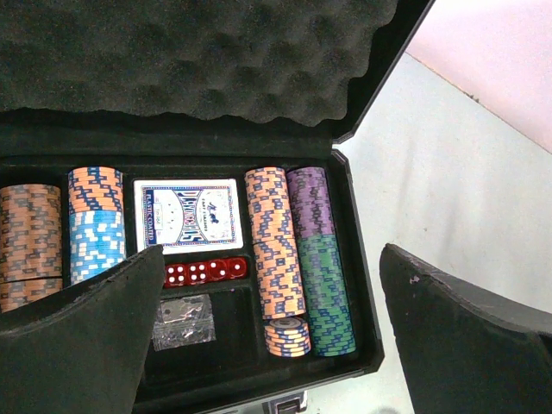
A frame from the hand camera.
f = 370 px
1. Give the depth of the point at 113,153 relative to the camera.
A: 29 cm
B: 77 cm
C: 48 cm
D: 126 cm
A: 29 cm
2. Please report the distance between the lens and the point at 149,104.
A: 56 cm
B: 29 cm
B: 29 cm
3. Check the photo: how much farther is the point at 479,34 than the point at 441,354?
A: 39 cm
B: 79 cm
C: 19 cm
A: 39 cm
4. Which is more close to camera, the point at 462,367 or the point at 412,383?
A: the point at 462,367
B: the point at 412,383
A: the point at 462,367
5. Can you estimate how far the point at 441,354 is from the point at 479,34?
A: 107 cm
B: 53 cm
B: 53 cm
